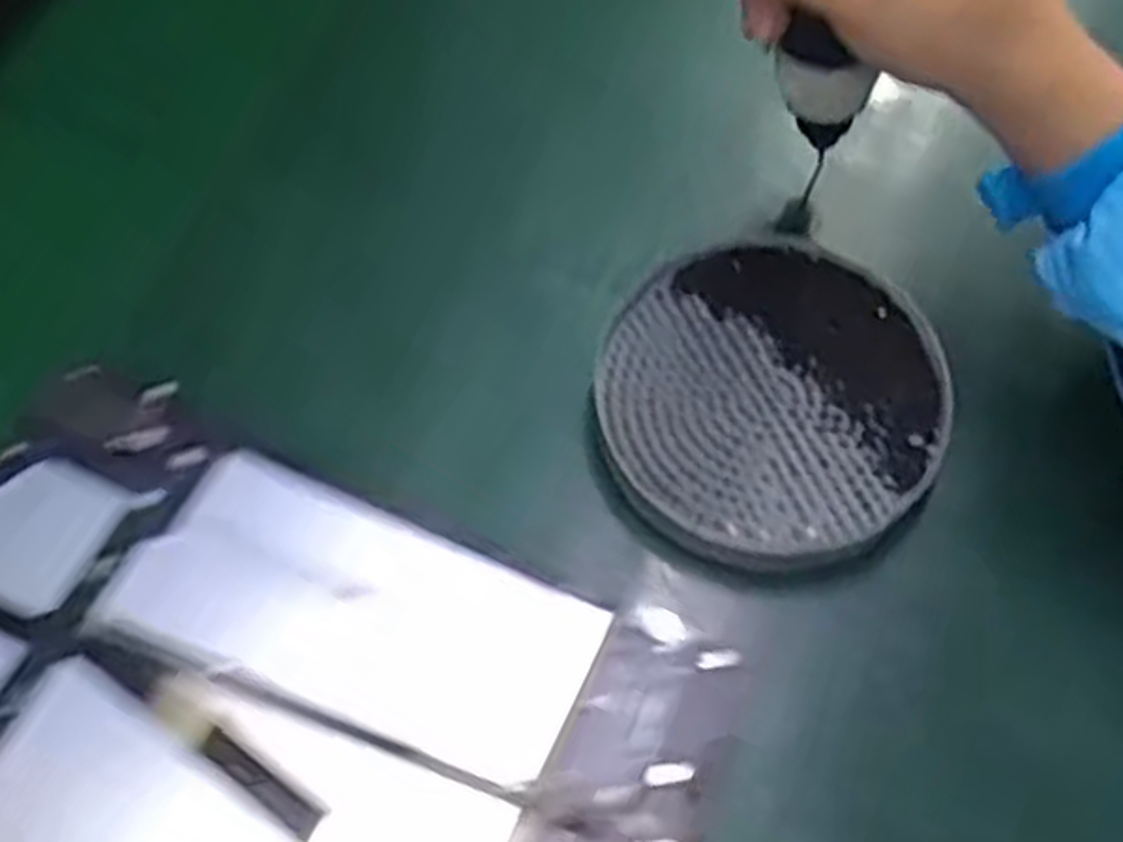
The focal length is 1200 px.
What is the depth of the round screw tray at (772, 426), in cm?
40.5
